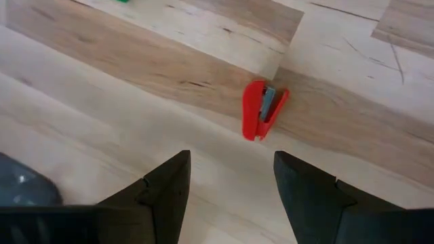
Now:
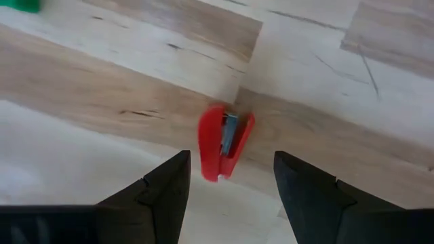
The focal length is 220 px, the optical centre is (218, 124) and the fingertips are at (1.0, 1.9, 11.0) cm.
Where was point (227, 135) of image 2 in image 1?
[265, 104]
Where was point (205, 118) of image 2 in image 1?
[248, 90]
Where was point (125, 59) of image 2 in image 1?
[189, 39]
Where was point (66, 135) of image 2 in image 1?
[137, 98]
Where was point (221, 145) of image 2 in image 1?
[260, 112]
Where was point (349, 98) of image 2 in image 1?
[374, 80]
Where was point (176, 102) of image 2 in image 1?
[226, 76]
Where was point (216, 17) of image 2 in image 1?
[264, 7]
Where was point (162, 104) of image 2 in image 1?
[214, 77]
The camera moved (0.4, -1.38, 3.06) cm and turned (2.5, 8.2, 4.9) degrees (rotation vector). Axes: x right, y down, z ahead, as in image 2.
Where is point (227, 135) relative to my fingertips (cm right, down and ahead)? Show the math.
In image 1: (265, 104)
Lens distortion: small
With the camera's turn undone = (265, 104) rotated by (-2.5, -8.2, -4.9) degrees = (231, 111)
Disparity in y = 111 − 135 = -24 px
Pixels from centre = 111 − 124 = -13 px
Depth = (focal length × move down − pixels from centre × move ahead) / disparity = (220 × (-1.38) − (-13) × 3.06) / (-24) = (-303.6 − (-39.78)) / (-24) = -263.82 / (-24) = 11.0 cm
Right of the camera = (x − centre x) × depth / focal length = (227 − 218) × 11.0 / 220 = 0.5 cm
Down from the camera = (y − centre y) × depth / focal length = (135 − 124) × 11.0 / 220 = 0.6 cm
From the fingertips = (right, down, depth) − fingertips = (0.5, 0.6, 11.0) − (1.0, 1.9, 11.0) = (-0.5, -1.3, 0.0) cm
Would the fingertips close on that exact spot? maybe
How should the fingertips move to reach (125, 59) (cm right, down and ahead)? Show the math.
In image 1: (189, 39)
Lens distortion: small
With the camera's turn undone = (189, 39) rotated by (-2.5, -8.2, -4.9) degrees = (150, 52)
Disparity in x = 150 − 125 = 25 px
Pixels from centre = 150 − 218 = -68 px
Depth = (focal length × move right − pixels from centre × move ahead) / disparity = (220 × 0.4 − (-68) × 3.06) / 25 = (88 − (-208.08)) / 25 = 296.08 / 25 = 11.8 cm
Right of the camera = (x − centre x) × depth / focal length = (125 − 218) × 11.8 / 220 = -5.0 cm
Down from the camera = (y − centre y) × depth / focal length = (59 − 124) × 11.8 / 220 = -3.5 cm
From the fingertips = (right, down, depth) − fingertips = (-5.0, -3.5, 11.8) − (1.0, 1.9, 11.0) = (-6.0, -5.4, 0.8) cm
Would the fingertips close on that exact spot? no
